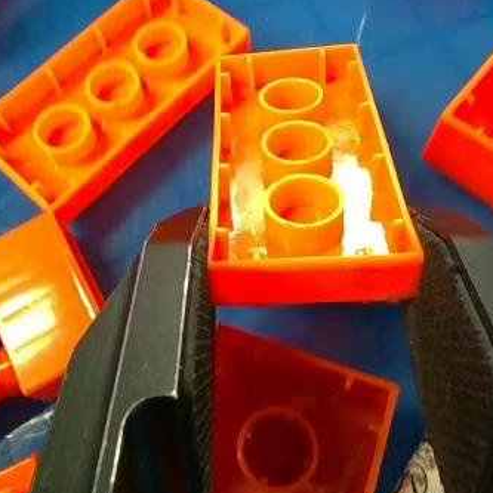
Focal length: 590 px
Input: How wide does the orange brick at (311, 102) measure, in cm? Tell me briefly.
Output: To fit around the orange brick at (311, 102), the fingers should spread 3 cm.
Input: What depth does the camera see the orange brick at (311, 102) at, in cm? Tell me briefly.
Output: From the lens, the orange brick at (311, 102) is about 11 cm away.
